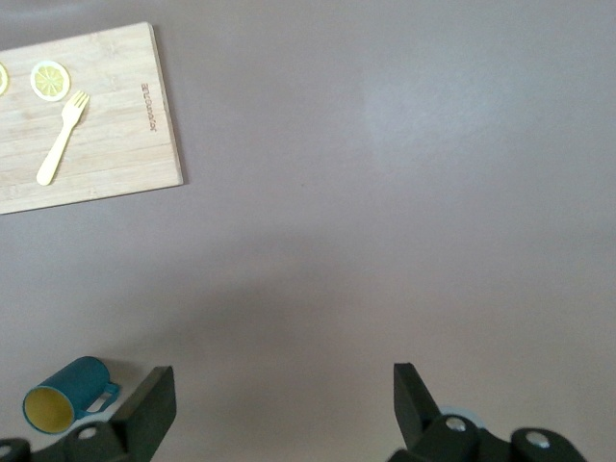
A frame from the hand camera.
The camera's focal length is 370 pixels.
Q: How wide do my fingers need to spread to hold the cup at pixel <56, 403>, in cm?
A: 7.9 centimetres.
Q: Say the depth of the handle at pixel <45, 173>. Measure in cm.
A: 56.9 centimetres.
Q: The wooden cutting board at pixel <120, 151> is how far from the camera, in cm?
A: 56.5 centimetres.
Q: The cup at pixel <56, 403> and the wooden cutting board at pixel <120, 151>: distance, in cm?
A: 39.9 centimetres.
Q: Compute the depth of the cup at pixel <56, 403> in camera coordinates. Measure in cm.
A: 56.6 centimetres.
